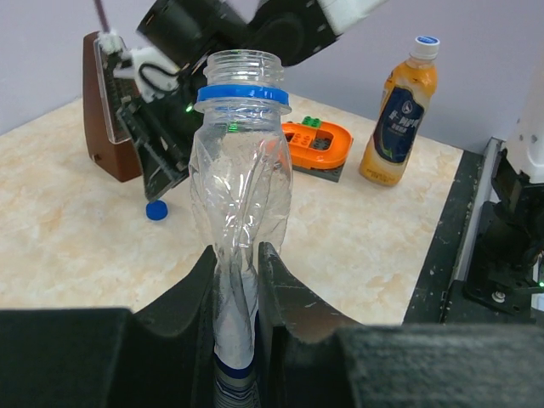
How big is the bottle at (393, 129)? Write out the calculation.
Actual size ≈ 21.6 cm
Endpoints: (374, 181), (429, 36)
Size in the image = √((429 - 374)² + (181 - 36)²) = 155 px
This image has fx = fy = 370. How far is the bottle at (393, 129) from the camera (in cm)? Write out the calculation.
Distance = focal length · actual size / size in the image = 370 · 21.6 / 155 = 51.6 cm
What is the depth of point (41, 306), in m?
0.413
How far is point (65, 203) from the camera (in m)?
0.531
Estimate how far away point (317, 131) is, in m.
0.652
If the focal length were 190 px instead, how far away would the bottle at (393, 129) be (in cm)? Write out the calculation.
Distance = focal length · actual size / size in the image = 190 · 21.6 / 155 = 26.5 cm
